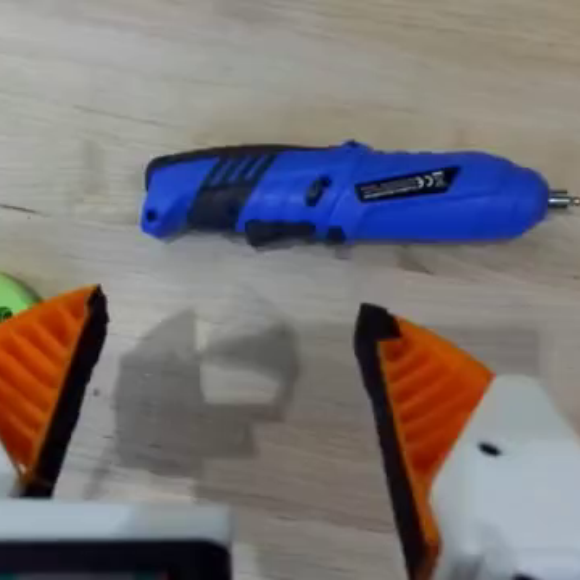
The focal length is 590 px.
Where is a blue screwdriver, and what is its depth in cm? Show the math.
Position in the image: (343, 192)
Endpoints: (143, 197), (549, 189)
Size in pixels = sqrt((549 - 143)^2 + (197 - 189)^2) = 406 px
True size ≈ 19.8 cm
Depth = focal length * true size / size in pixels = 590 * 19.8 / 406 = 28.8 cm
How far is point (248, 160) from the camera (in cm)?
29.5
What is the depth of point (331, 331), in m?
0.317
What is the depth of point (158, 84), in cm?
34.5
